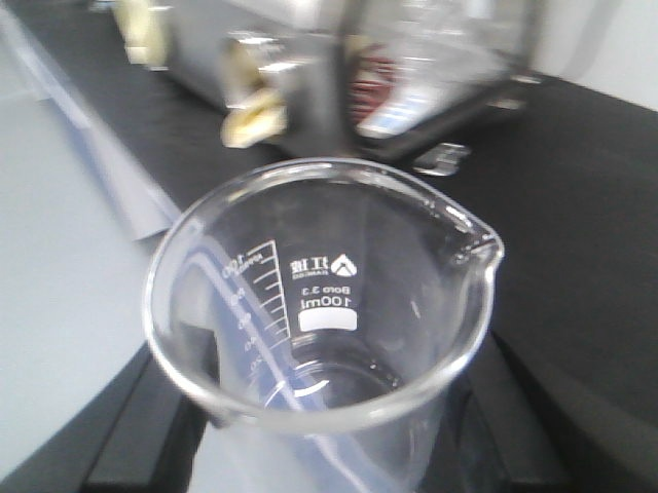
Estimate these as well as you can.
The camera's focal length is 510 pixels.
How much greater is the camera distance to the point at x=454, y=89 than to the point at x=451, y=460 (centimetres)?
40.5 centimetres.
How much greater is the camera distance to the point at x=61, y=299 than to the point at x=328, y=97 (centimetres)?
94.6 centimetres.
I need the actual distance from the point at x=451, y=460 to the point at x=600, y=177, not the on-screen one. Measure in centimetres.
51.8 centimetres.
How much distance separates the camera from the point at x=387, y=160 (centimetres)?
68.1 centimetres.
